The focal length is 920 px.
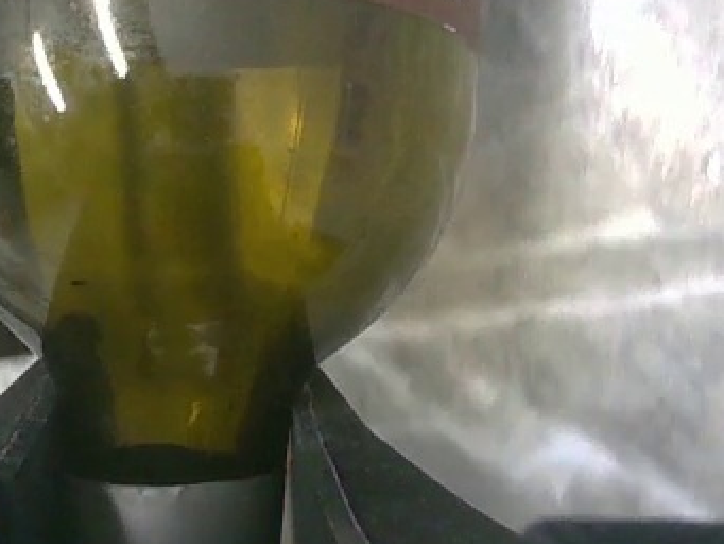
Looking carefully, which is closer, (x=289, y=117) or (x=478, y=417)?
(x=289, y=117)

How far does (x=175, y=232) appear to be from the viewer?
0.098 m

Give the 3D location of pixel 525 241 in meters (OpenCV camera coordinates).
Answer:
(0.030, -0.006, 0.181)

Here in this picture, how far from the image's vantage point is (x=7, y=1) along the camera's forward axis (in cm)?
9.3

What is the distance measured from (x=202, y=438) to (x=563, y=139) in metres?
0.100

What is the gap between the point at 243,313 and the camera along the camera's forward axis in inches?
4.11

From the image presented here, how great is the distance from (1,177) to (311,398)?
47mm

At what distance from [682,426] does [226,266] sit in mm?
105

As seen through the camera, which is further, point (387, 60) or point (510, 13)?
point (510, 13)

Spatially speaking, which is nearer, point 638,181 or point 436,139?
point 436,139

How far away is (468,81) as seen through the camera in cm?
11.4

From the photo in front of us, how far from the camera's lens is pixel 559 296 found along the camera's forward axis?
18.0cm

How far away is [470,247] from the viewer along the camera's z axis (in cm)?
18.4

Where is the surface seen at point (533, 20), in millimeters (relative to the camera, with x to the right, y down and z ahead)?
(32, -48, 181)

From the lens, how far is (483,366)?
0.602 ft

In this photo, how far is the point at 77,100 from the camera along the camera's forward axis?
0.307 ft

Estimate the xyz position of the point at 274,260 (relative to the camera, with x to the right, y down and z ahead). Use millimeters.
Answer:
(-10, -1, 103)

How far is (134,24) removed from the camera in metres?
0.092

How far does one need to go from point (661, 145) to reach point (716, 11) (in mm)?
25
